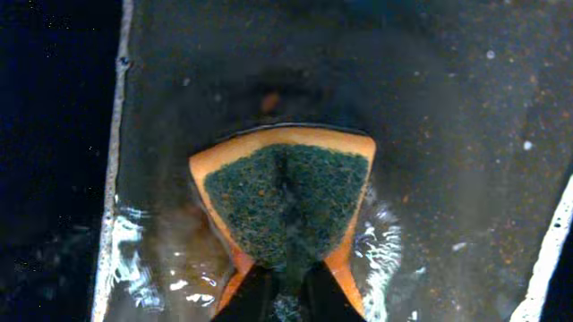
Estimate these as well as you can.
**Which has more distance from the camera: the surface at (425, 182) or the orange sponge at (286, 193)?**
Of the orange sponge at (286, 193) and the surface at (425, 182), the camera is farther from the surface at (425, 182).

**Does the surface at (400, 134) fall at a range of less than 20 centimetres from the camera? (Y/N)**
Y.

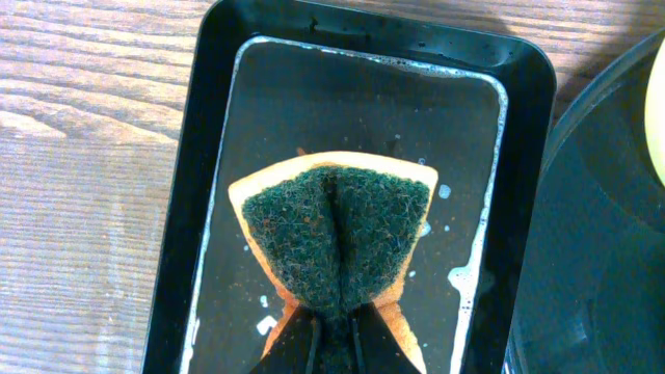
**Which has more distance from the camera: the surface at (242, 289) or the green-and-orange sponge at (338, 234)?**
Of the green-and-orange sponge at (338, 234) and the surface at (242, 289), the camera is farther from the surface at (242, 289).

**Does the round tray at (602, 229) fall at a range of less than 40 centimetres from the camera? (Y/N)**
Y.

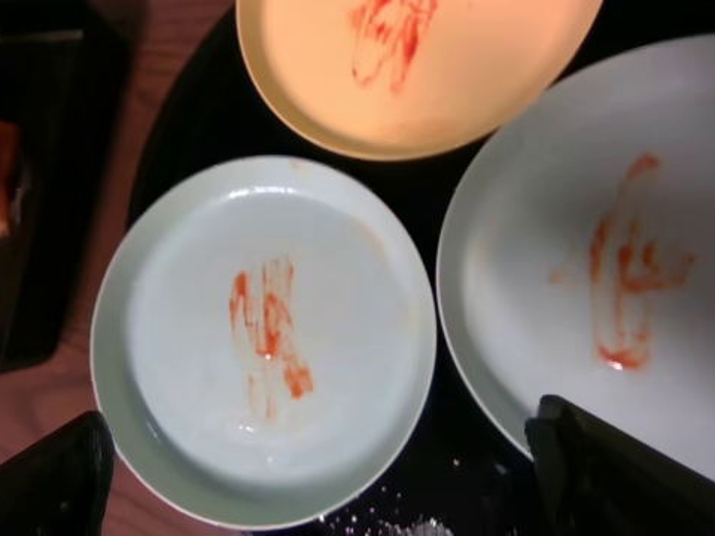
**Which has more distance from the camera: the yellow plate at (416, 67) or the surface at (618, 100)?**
Of the surface at (618, 100) and the yellow plate at (416, 67), the camera is farther from the yellow plate at (416, 67).

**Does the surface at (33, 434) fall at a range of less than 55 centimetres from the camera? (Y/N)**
Y.

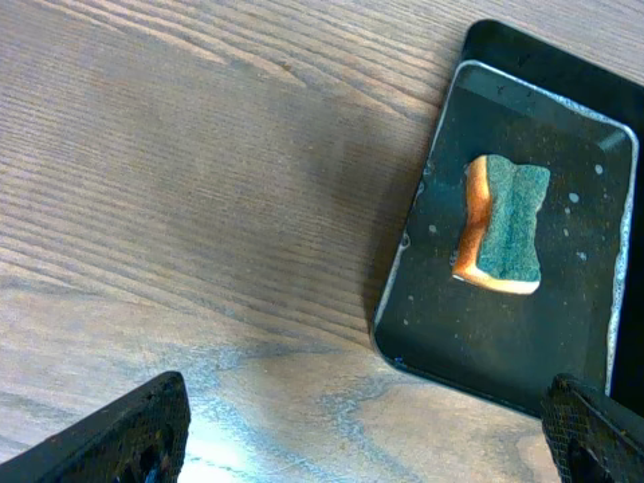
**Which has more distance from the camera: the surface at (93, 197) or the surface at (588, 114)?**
Of the surface at (588, 114) and the surface at (93, 197), the camera is farther from the surface at (588, 114).

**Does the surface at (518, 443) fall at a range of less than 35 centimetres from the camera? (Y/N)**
Y.

